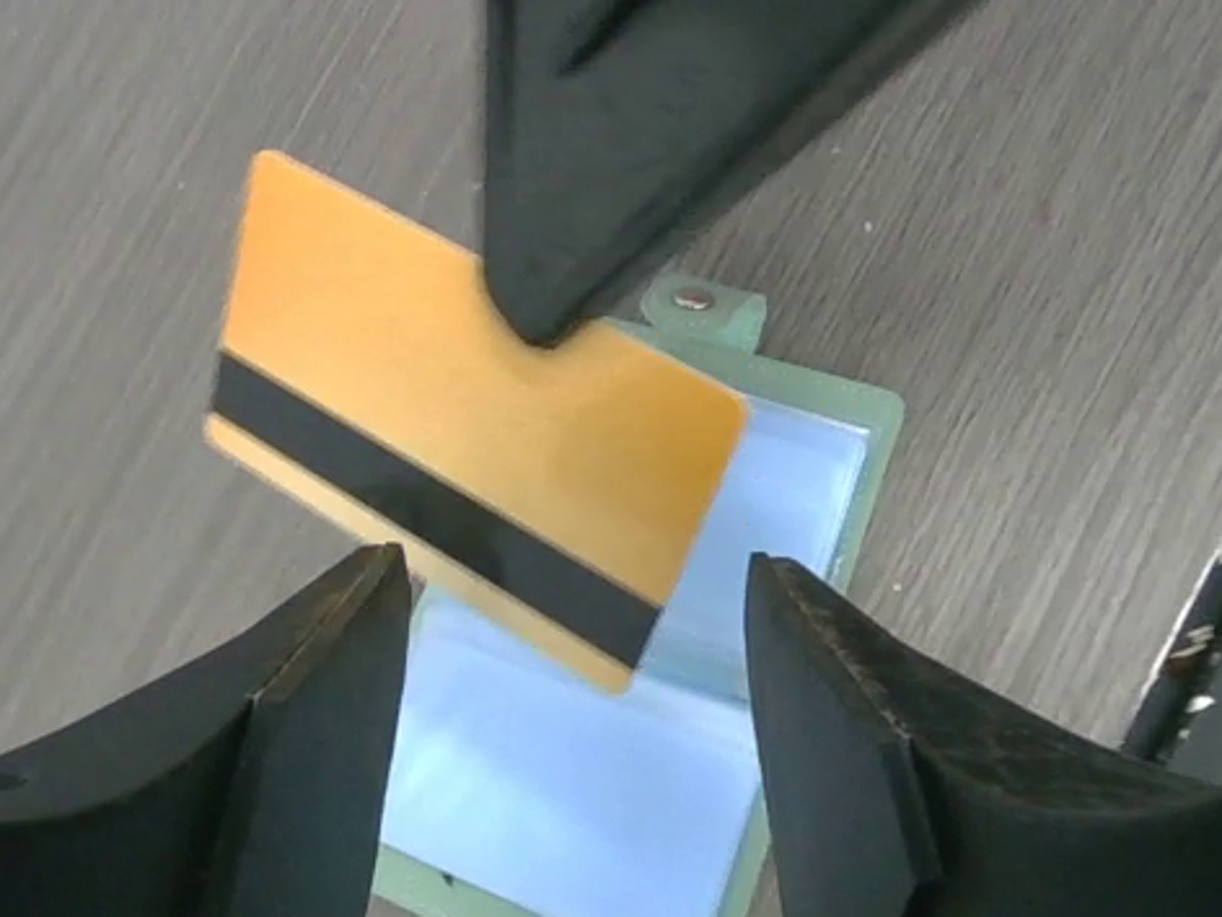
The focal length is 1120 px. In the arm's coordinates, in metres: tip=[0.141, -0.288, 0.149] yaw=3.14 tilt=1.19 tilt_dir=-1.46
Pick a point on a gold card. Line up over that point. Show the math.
Gold card: at (521, 459)
Going straight down, the gripper lands at: (595, 597)
Gap right in the image ≈ -0.009 m
Gap up in the image ≈ 0.018 m
Image right, in the arm's axes = (cos(yaw), sin(yaw)) = (cos(3.14), sin(3.14)) = (-1.000, 0.002)
Image up, in the arm's axes = (-sin(yaw), cos(yaw)) = (-0.002, -1.000)
Move = gap right × image right + gap up × image up = -0.009 × (-1.000, 0.002) + 0.018 × (-0.002, -1.000) = (0.009, -0.018) m
Target = tip + move = (0.141, -0.288) + (0.009, -0.018) = (0.150, -0.306) m
Distance to move = √(0.009² + (-0.018)²) = 0.02012 m
Lined up before moving (within 0.02 m)? 0.02012 ≥ 0.02, so no
